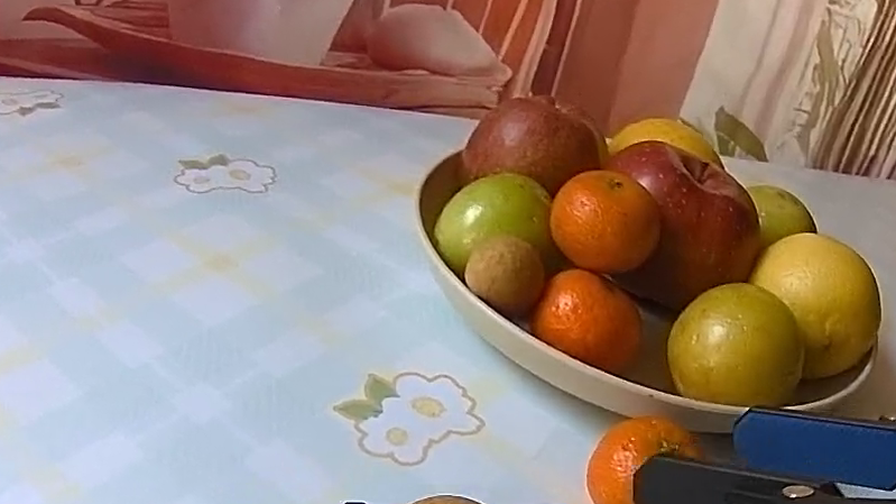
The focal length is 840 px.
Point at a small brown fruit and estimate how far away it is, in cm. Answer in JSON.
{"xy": [507, 273], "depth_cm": 27.0}
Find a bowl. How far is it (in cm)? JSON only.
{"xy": [644, 395], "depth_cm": 25.1}
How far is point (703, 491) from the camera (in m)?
0.193
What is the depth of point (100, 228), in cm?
31.2
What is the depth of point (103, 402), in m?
0.239
